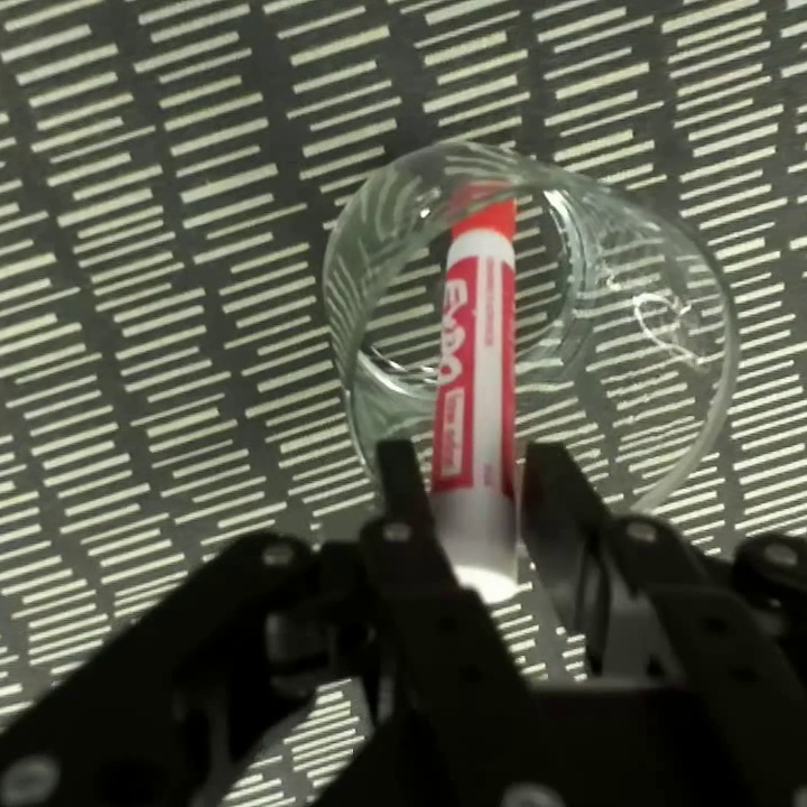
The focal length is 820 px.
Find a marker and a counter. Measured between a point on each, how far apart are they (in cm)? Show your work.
Marker: pixel (478, 370), depth ≈ 18.1 cm
Counter: pixel (46, 337), depth ≈ 24.0 cm
Offset in the image plane ≈ 11.5 cm
Depth offset = 24.0 − 18.1 = 5.9 cm
Straight-line distance = √(offset in the image plane² + depth offset²) = √(11.5² + 5.9²) = 12.9 cm
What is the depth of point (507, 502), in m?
0.167
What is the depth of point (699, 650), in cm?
9.6
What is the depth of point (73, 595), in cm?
27.1
